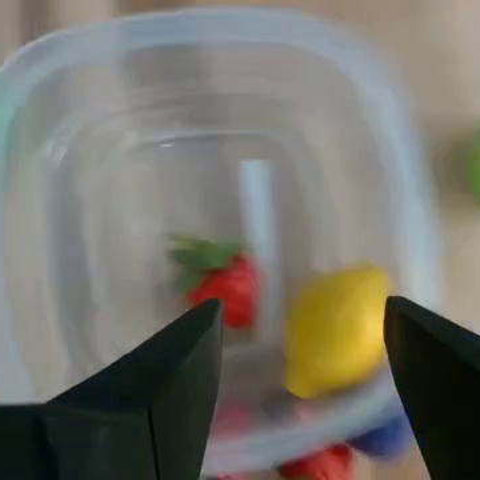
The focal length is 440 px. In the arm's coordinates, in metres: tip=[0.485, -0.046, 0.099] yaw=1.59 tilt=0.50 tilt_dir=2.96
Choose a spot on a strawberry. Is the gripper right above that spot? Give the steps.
Strawberry: pixel (222, 288)
Going straight down, the gripper lands at: (267, 307)
Offset right in the picture ≈ -0.022 m
Offset up in the picture ≈ 0.008 m
Picture right, in the arm's axes = (cos(yaw), sin(yaw)) = (cos(1.59), sin(1.59)) = (-0.019, 1.000)
Picture up, in the arm's axes = (-sin(yaw), cos(yaw)) = (-1.000, -0.019)
Move = offset right * picture right + offset up * picture up = -0.022 * (-0.019, 1.000) + 0.008 * (-1.000, -0.019) = (-0.008, -0.022) m
Target = tip + move = (0.485, -0.046) + (-0.008, -0.022) = (0.477, -0.068) m
Distance to move = sqrt((-0.008)^2 + (-0.022)^2) = 0.023 m
Lined up (within 0.02 m)? 0.023 >= 0.02, so no
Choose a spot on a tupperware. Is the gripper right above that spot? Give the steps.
Tupperware: pixel (194, 228)
Going straight down, the gripper lands at: (267, 307)
Offset right in the picture ≈ -0.036 m
Offset up in the picture ≈ 0.038 m
Picture right, in the arm's axes = (cos(yaw), sin(yaw)) = (cos(1.59), sin(1.59)) = (-0.019, 1.000)
Picture up, in the arm's axes = (-sin(yaw), cos(yaw)) = (-1.000, -0.019)
Move = offset right * picture right + offset up * picture up = -0.036 * (-0.019, 1.000) + 0.038 * (-1.000, -0.019) = (-0.037, -0.037) m
Target = tip + move = (0.485, -0.046) + (-0.037, -0.037) = (0.448, -0.083) m
Distance to move = sqrt((-0.037)^2 + (-0.037)^2) = 0.052 m
Lined up (within 0.02 m)? 0.052 >= 0.02, so no
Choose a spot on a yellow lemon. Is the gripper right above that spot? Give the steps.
Yellow lemon: pixel (334, 327)
Going straight down, the gripper lands at: (267, 307)
Offset right in the picture ≈ 0.021 m
Offset up in the picture ≈ -0.006 m
Picture right, in the arm's axes = (cos(yaw), sin(yaw)) = (cos(1.59), sin(1.59)) = (-0.019, 1.000)
Picture up, in the arm's axes = (-sin(yaw), cos(yaw)) = (-1.000, -0.019)
Move = offset right * picture right + offset up * picture up = 0.021 * (-0.019, 1.000) + (-0.006) * (-1.000, -0.019) = (0.006, 0.021) m
Target = tip + move = (0.485, -0.046) + (0.006, 0.021) = (0.491, -0.025) m
Distance to move = sqrt(0.006^2 + 0.021^2) = 0.022 m
Lined up (within 0.02 m)? 0.022 >= 0.02, so no
